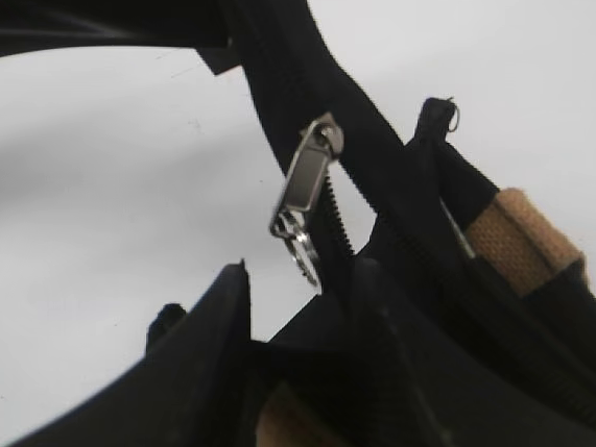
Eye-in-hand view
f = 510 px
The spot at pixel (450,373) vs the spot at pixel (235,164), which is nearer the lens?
The spot at pixel (450,373).
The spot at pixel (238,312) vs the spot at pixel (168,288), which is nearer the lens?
The spot at pixel (238,312).
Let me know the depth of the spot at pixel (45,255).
354 millimeters.
